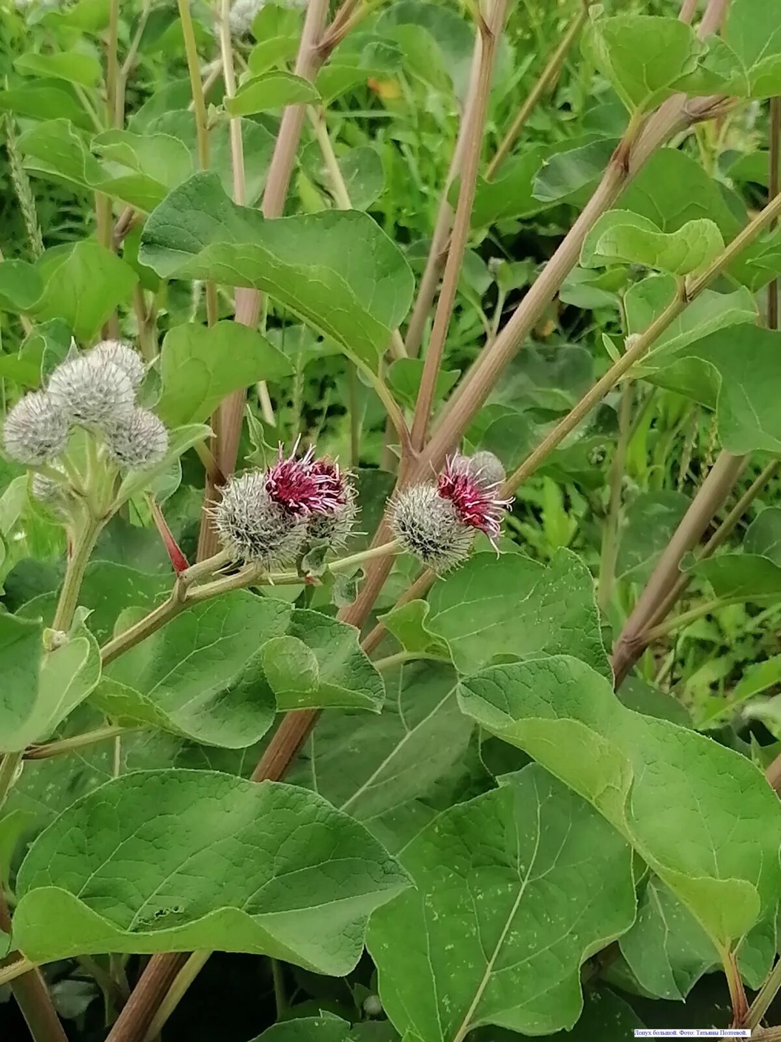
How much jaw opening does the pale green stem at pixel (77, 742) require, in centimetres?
0.3 centimetres.
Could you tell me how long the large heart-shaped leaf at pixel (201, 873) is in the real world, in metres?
0.086 metres.
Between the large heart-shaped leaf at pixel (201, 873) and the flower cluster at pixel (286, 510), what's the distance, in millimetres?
83 millimetres.
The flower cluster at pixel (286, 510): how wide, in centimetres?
3.3 centimetres.
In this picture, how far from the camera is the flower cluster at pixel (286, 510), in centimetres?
36.9 centimetres.
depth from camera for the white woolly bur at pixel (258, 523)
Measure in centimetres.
36.7 centimetres.
